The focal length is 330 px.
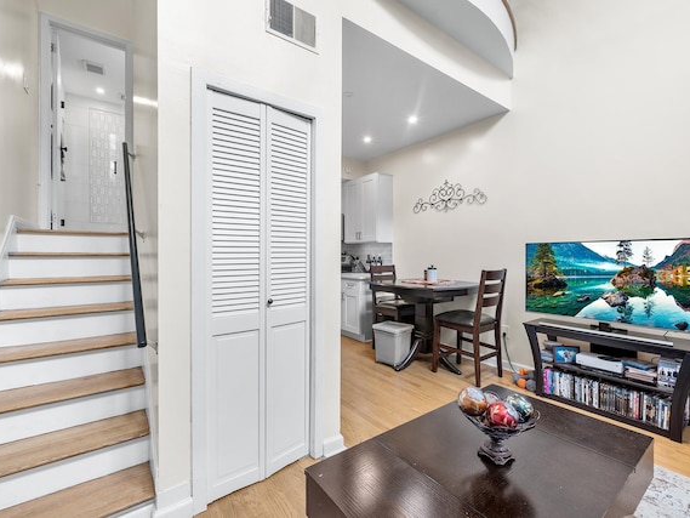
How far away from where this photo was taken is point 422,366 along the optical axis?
11.2 ft

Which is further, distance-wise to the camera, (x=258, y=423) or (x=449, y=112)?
(x=449, y=112)

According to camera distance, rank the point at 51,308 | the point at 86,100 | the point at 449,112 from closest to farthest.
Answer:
the point at 51,308 → the point at 449,112 → the point at 86,100

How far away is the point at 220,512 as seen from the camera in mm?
1492

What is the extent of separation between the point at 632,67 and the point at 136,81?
3658 millimetres

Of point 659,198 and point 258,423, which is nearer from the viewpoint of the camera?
point 258,423

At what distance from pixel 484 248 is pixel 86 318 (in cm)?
350

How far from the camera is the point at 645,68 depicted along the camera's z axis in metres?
2.47

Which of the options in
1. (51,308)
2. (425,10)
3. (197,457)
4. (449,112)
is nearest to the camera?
(197,457)

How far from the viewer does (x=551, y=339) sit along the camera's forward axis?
2.79m

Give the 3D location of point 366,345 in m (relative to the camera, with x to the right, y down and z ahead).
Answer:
(0.28, 1.13, 4.25)

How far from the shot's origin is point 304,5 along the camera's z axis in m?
1.80

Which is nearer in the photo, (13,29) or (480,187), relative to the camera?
(13,29)

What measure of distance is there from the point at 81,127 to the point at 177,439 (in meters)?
4.57

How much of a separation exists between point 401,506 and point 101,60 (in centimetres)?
512

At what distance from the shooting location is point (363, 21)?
6.93 ft

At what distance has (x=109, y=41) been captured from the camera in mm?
3137

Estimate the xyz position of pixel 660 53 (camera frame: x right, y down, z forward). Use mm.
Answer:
(2314, -1503, 2401)

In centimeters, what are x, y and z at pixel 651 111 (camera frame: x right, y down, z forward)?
(229, -110, 244)

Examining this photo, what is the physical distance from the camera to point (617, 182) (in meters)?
2.62

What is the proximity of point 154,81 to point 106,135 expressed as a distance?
383cm

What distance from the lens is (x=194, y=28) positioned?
1.46 m

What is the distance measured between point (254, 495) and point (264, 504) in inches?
3.4
